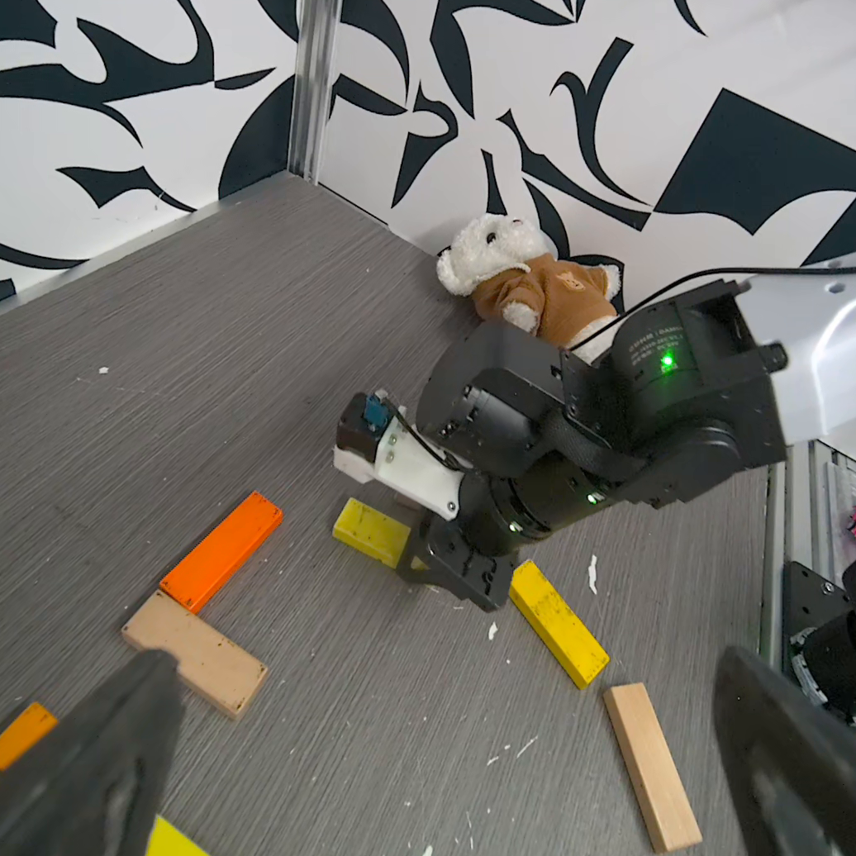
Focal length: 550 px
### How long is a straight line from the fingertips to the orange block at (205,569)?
33.9 cm.

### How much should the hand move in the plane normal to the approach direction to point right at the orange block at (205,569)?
15.7 cm left / 20.2 cm down.

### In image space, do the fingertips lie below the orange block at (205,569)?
Yes.

